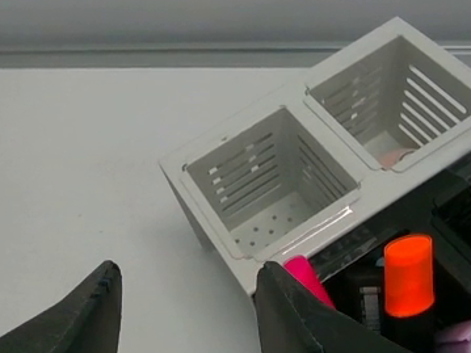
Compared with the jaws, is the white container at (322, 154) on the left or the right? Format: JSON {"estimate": "right"}
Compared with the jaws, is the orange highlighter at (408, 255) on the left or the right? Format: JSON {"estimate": "right"}
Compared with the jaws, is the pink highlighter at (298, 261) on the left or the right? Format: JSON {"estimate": "right"}
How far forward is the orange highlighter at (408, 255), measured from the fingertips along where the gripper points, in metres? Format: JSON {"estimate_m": 0.050}
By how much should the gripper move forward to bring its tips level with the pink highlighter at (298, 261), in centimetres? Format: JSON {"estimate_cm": 5.6}
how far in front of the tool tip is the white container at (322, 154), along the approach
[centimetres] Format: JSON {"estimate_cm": 14.0}
